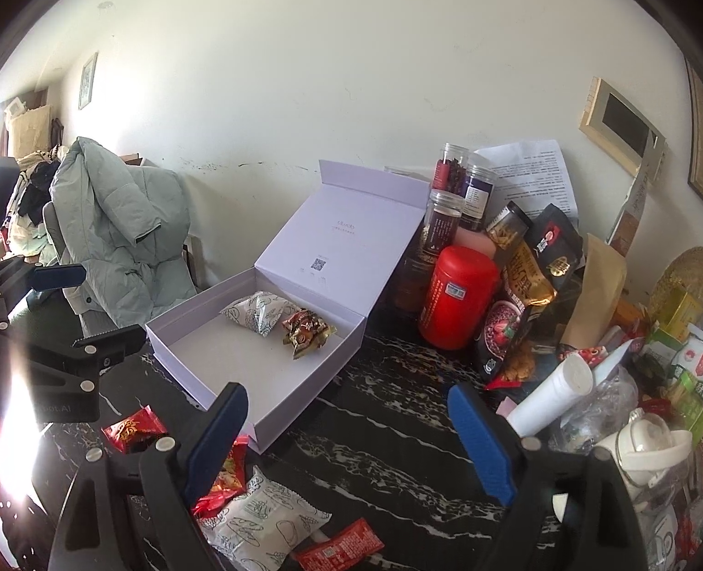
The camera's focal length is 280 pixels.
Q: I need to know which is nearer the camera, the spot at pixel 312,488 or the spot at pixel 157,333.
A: The spot at pixel 312,488.
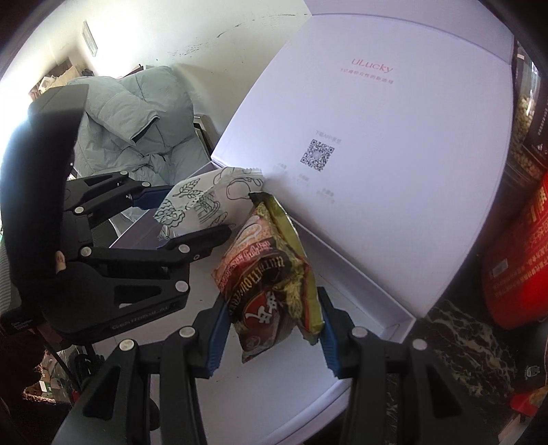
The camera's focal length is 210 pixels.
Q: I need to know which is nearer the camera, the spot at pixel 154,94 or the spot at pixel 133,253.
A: The spot at pixel 133,253.
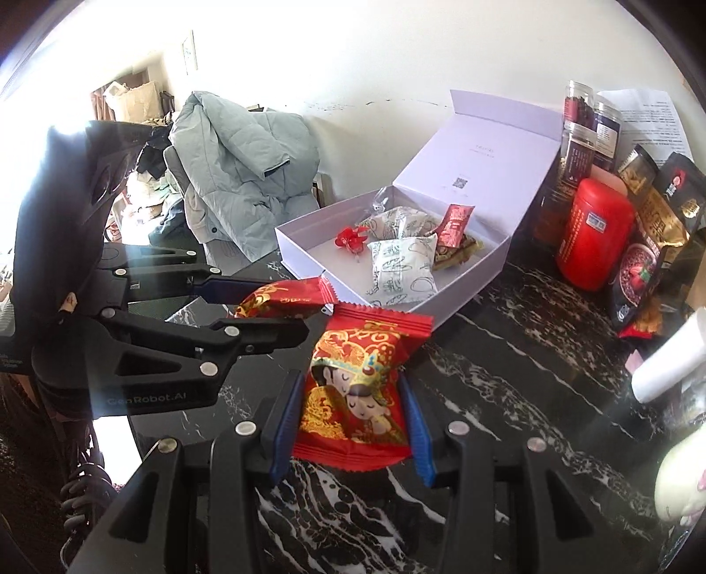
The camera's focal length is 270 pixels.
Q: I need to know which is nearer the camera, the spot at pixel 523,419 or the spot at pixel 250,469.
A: The spot at pixel 250,469.
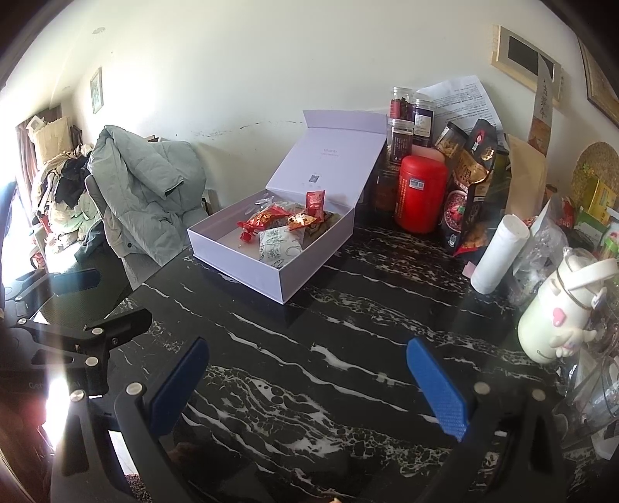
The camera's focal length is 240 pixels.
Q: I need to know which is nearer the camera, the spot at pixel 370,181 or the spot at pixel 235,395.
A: The spot at pixel 235,395.
